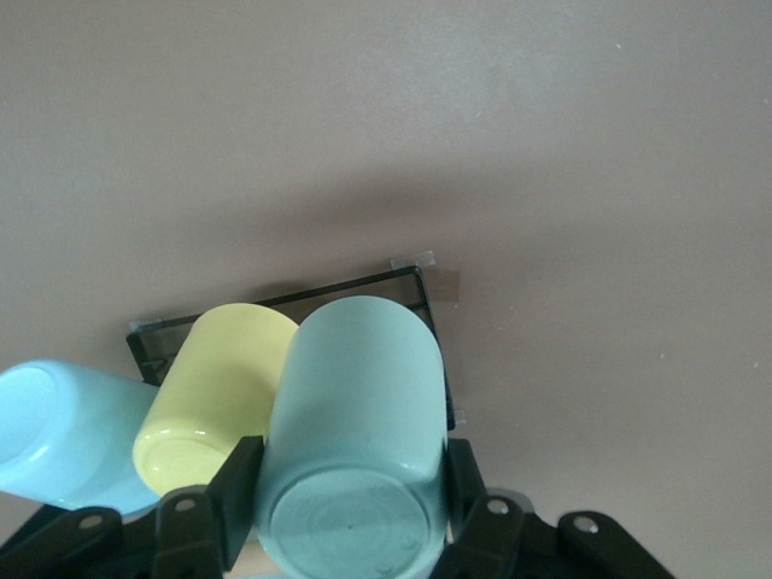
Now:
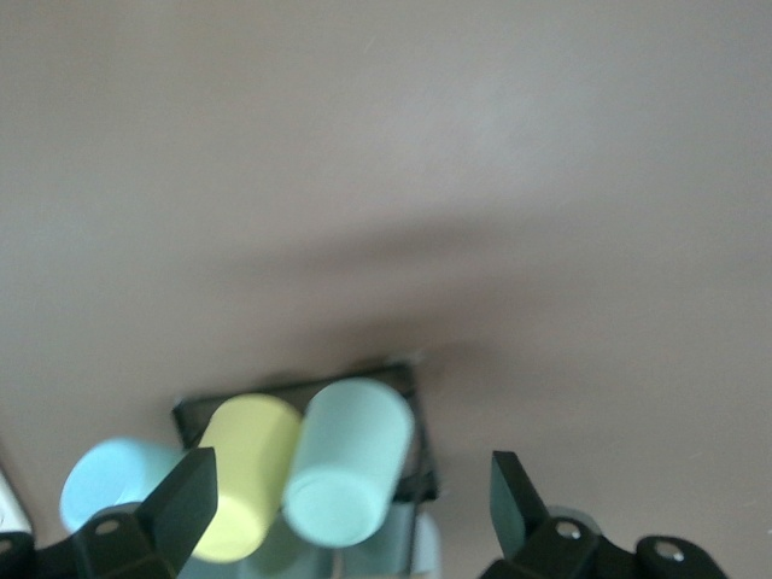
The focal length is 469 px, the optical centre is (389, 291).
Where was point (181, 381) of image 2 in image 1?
[138, 301]
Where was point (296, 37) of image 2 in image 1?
out of view
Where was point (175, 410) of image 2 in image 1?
[130, 337]
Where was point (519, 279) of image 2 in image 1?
[557, 157]
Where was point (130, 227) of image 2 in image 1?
[53, 99]
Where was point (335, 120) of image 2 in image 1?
out of view
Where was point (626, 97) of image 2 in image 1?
out of view
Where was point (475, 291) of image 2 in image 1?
[502, 174]
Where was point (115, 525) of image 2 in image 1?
on the gripper
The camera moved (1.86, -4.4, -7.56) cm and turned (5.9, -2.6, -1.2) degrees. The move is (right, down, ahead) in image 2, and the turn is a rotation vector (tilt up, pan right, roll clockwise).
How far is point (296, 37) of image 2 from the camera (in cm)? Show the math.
Match in image 1: out of view, so can't triangulate
Depth by eye ≈ 35.6 cm
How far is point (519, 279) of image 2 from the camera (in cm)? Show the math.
Match in image 1: (557, 157)
Lens distortion: small
Corrected for the turn = (557, 157) rotated by (-5.9, 2.6, 1.2) degrees = (579, 210)
Shift in y = 210 - 279 = -69 px
Pixels from centre = 210 - 291 = -81 px
Depth = (focal length × move down - pixels from centre × move ahead) / shift = (469 × (-4.4) - (-81) × (-7.56)) / (-69) = (-2063.6 - 612.36) / (-69) = -2675.96 / (-69) = 38.8 cm
